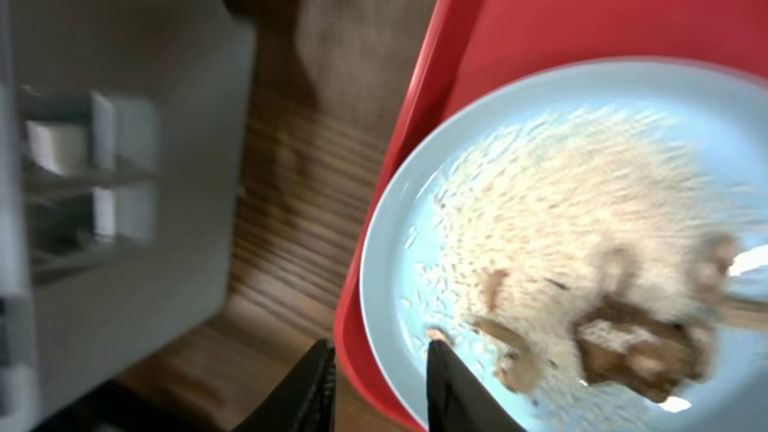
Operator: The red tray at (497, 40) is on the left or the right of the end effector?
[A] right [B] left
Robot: [A]
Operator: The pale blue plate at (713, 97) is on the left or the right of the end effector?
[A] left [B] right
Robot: [B]
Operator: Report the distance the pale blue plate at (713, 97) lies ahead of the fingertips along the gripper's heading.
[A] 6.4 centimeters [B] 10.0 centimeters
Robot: [A]
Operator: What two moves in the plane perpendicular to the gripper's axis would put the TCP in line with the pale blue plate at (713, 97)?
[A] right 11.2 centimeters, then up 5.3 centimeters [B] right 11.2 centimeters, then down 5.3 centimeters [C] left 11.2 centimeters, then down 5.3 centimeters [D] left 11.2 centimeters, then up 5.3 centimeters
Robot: [A]
